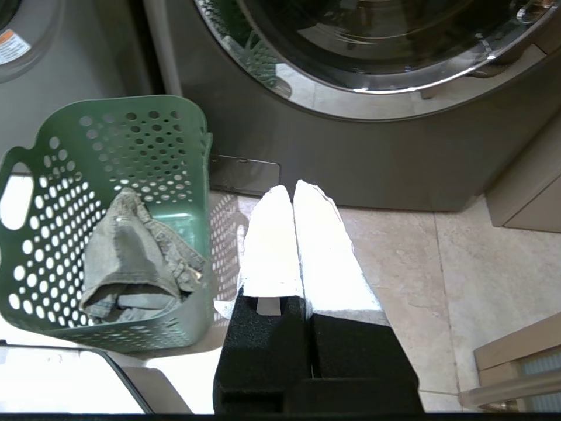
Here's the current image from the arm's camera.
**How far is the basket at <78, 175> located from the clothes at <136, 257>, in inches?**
They're about 7.4 inches apart.

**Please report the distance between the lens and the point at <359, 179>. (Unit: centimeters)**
About 78.9 centimeters from the camera.

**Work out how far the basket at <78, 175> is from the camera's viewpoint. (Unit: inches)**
Close to 26.4 inches.

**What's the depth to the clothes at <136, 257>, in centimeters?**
I'd say 65.3 centimeters.

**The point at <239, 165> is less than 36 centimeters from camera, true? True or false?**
false

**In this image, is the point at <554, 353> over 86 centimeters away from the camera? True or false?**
false

